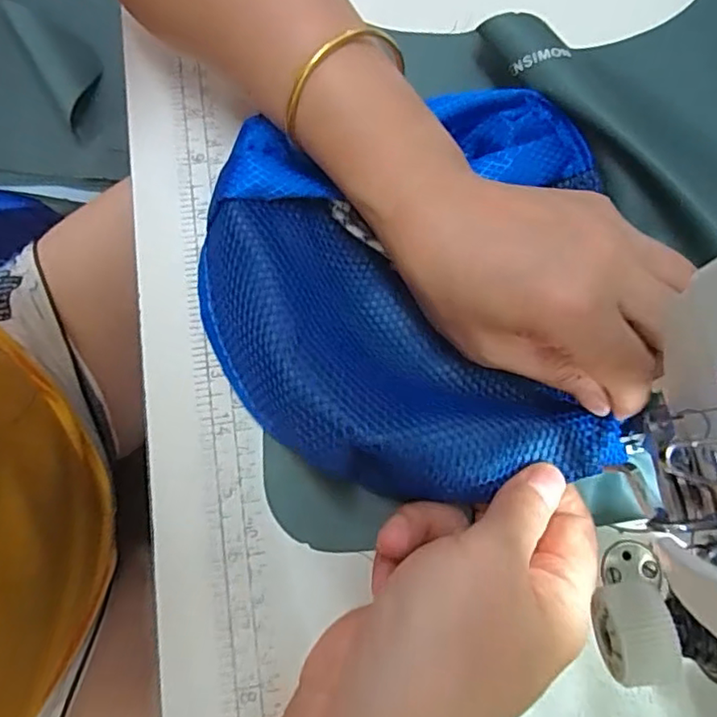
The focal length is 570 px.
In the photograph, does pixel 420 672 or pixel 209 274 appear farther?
pixel 209 274

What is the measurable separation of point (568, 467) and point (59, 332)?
389mm

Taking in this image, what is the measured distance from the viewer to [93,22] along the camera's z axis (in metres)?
0.56

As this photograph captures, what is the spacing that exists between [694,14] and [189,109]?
0.919 feet

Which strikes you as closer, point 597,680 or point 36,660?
point 597,680

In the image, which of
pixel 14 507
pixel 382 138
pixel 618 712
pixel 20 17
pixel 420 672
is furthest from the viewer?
pixel 20 17

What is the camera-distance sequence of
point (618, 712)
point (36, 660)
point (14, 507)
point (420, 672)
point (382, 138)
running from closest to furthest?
point (420, 672), point (382, 138), point (618, 712), point (14, 507), point (36, 660)

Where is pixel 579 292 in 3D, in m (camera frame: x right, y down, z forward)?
(0.074, -0.023, 0.186)

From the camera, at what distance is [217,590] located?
0.25 m

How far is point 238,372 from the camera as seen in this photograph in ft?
0.81

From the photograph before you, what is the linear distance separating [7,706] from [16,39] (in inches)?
22.67

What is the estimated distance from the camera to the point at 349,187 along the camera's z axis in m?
0.22

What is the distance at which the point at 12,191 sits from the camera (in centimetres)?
56.1

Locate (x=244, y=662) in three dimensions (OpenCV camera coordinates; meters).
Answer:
(-0.044, 0.119, 0.247)

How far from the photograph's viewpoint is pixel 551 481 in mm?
227

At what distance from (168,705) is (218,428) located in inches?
4.15

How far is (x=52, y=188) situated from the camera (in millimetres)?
554

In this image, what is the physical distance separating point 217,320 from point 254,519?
8.6cm

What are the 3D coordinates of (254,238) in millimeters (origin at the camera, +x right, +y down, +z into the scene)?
(-44, -53, 247)

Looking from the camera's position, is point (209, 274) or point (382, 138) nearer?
point (382, 138)

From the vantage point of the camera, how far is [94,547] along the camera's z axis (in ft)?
1.36

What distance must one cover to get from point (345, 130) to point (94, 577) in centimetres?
36.2

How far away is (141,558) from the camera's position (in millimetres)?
506
